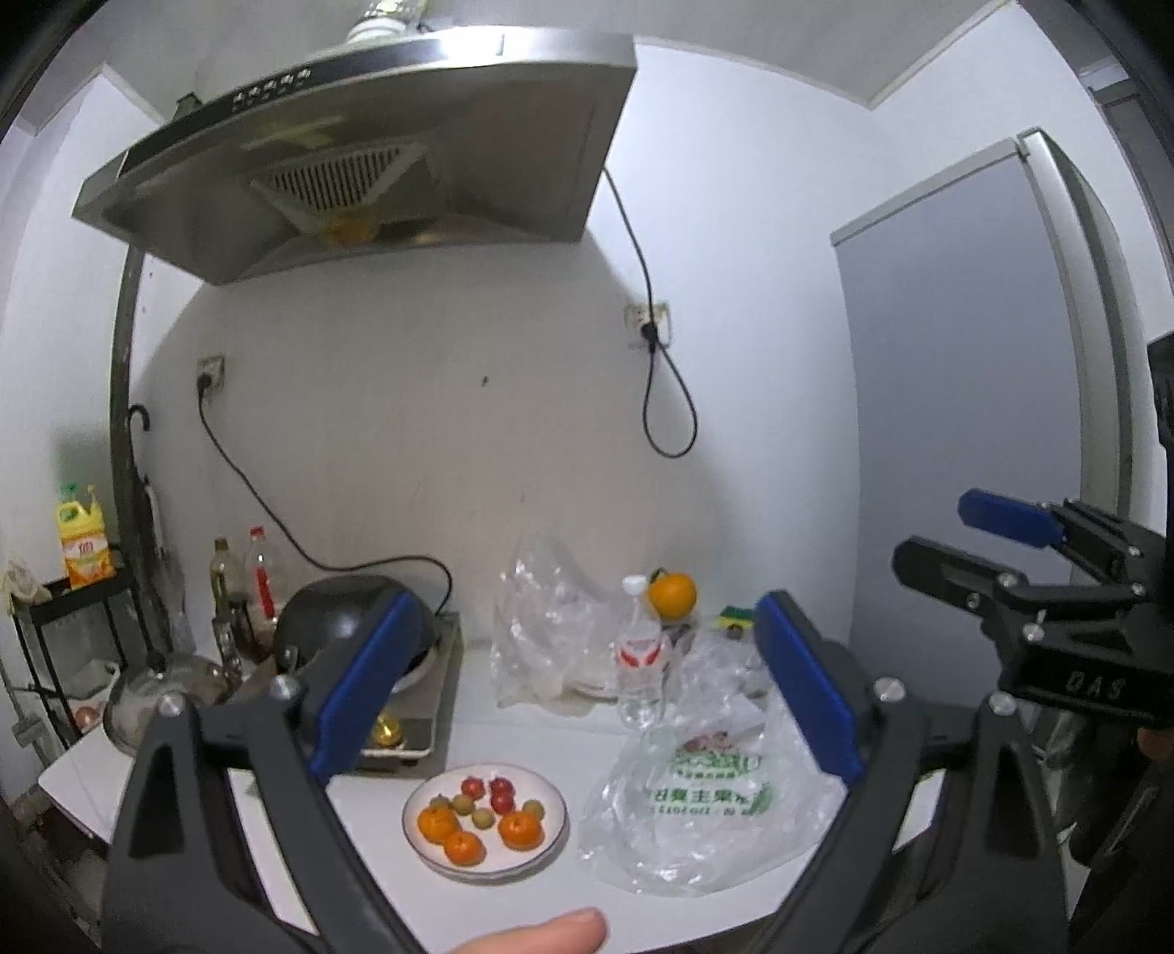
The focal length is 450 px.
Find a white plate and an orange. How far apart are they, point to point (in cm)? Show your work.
White plate: at (540, 789), depth: about 42.4 cm
Orange: at (670, 591), depth: about 81.5 cm
Gap in the image plane: about 25.7 cm
Depth gap = 81.5 - 42.4 = 39.1 cm
Straight-line distance = sqrt(gap in the image plane^2 + depth gap^2) = sqrt(25.7^2 + 39.1^2) = 46.8 cm
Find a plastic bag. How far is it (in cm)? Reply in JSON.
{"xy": [556, 624], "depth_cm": 58.6}
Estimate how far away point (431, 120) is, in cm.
45.5
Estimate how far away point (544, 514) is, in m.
0.888
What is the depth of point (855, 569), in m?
0.994
